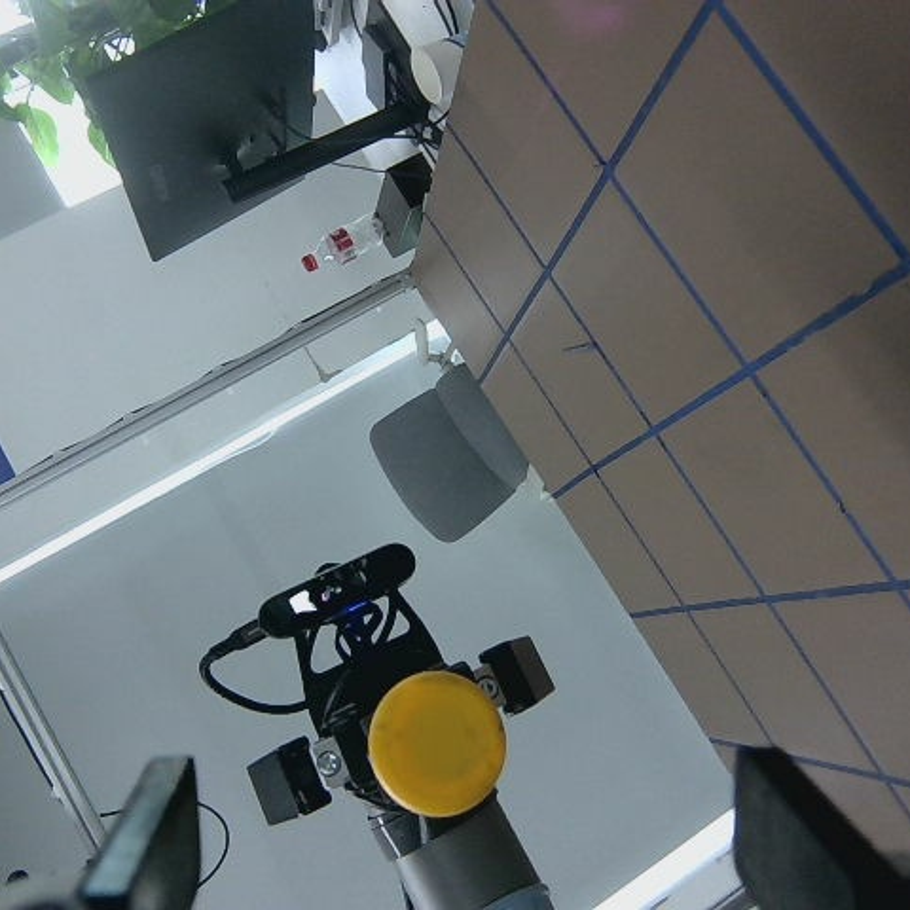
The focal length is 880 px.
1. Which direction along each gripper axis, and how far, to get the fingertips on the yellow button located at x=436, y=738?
0.1 cm left, then 3.3 cm down, then 8.7 cm forward
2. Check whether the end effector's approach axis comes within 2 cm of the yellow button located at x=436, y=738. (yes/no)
No
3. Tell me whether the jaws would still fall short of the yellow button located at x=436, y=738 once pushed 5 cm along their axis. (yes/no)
Yes
